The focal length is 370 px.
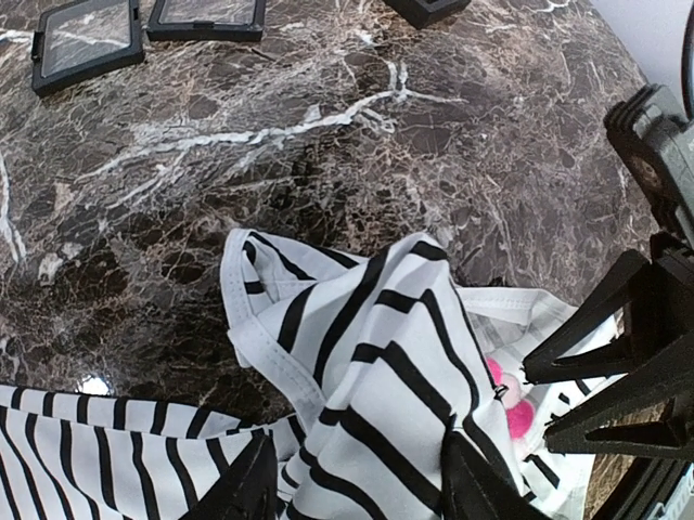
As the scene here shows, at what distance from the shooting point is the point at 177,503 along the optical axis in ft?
0.400

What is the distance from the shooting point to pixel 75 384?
0.433 feet

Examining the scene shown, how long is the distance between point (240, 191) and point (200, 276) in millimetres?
45

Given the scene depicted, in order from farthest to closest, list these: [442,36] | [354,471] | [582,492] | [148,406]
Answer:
[442,36] → [582,492] → [148,406] → [354,471]

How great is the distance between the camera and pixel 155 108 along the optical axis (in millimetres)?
167

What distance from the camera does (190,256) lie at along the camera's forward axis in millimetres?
159

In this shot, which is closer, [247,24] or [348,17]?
[247,24]

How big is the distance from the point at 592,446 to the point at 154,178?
0.227m

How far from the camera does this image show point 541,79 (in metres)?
0.251

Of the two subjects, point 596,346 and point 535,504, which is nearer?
point 535,504

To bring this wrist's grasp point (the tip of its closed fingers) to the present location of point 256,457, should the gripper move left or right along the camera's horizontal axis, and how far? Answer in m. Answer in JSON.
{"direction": "left", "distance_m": 0.023}

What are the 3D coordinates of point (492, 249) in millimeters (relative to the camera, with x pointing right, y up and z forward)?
(85, 4, 201)

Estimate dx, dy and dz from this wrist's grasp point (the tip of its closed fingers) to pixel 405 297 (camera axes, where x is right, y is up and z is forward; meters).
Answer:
(0.014, 0.043, 0.007)

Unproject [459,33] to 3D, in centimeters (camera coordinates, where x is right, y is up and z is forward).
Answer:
(8.6, 16.8, 23.6)

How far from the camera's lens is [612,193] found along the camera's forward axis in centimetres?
24.6

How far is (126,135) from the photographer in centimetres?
16.0

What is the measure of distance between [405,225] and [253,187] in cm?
7.8

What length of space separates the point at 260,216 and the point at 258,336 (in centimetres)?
7.6

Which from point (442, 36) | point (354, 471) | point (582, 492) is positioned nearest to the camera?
point (354, 471)

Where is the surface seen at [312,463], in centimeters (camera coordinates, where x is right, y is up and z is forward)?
(-0.8, -5.1, 8.1)

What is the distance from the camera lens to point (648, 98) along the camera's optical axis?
0.083m

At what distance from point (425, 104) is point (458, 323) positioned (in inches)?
6.16

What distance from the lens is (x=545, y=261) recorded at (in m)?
0.210

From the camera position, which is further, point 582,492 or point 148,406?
point 582,492

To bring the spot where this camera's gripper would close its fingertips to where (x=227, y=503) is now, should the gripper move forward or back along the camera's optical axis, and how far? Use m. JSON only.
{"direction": "back", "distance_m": 0.032}

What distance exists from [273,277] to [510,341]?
12.2cm

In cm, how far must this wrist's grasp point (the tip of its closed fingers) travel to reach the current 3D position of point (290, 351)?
3.5
